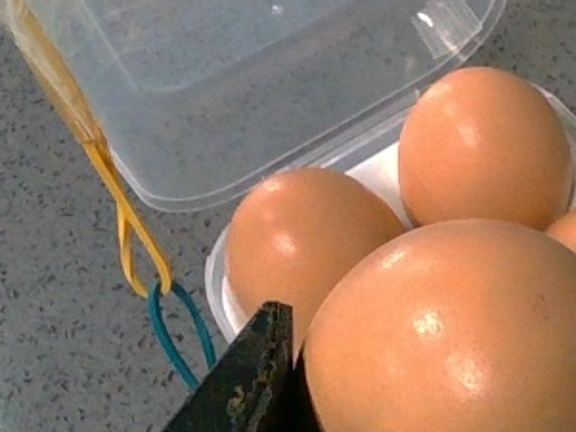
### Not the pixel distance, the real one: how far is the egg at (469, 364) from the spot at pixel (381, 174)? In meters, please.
0.103

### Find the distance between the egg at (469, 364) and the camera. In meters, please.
0.079

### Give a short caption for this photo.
Brown eggs beside a clear plastic container

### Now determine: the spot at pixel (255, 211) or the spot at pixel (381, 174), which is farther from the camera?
spot at pixel (381, 174)

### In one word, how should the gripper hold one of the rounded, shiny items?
Gently

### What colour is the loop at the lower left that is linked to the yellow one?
Dark teal

